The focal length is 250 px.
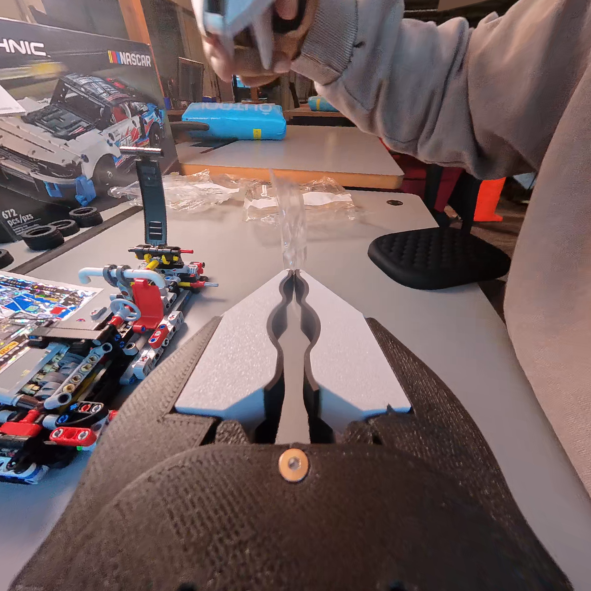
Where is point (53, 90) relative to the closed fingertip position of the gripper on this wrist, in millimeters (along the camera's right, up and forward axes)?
(-379, 307, 235)

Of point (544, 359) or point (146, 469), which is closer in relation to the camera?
point (146, 469)

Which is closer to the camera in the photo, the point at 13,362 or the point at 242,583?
the point at 242,583

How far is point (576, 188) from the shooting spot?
0.186 m

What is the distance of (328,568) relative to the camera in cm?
3.8

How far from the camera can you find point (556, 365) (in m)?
0.184

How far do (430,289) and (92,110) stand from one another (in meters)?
0.629

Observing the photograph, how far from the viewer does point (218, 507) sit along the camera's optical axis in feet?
0.145

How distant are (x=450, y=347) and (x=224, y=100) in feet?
13.562

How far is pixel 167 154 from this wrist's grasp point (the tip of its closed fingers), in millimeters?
633

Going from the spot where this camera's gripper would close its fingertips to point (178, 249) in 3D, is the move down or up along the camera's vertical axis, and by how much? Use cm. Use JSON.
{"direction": "up", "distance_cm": 3.7}

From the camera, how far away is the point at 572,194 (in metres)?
0.189

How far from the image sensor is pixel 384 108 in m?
0.310

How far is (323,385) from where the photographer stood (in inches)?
2.77

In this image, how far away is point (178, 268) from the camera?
0.971 feet

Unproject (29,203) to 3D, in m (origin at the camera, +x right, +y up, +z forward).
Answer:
(-0.424, 0.146, 0.396)

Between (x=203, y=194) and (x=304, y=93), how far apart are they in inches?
233.03

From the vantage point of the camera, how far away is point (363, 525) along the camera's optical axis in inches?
1.67

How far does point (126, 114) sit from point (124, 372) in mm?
551

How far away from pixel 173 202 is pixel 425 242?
0.447 metres

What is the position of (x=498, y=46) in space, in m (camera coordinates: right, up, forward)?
(0.214, 0.262, 0.262)

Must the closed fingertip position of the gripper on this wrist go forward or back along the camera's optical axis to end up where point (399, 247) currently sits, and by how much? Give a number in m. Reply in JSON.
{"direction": "forward", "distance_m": 0.196}

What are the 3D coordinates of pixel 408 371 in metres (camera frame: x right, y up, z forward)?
(0.034, -0.023, 0.075)

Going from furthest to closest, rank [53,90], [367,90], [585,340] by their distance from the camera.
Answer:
[53,90], [367,90], [585,340]

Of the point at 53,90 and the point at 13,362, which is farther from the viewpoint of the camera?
the point at 53,90

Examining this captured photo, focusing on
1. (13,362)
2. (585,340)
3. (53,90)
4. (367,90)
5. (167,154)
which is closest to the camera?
(585,340)

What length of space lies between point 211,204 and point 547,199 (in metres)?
0.480
